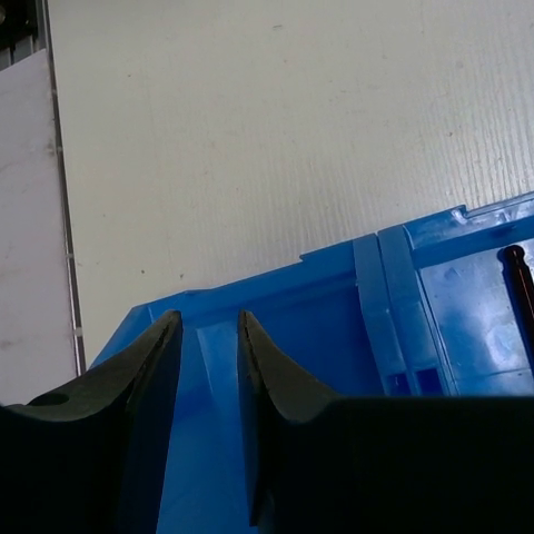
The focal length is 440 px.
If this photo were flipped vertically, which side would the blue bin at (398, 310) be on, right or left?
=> right
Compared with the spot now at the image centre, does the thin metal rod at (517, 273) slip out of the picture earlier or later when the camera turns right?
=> later
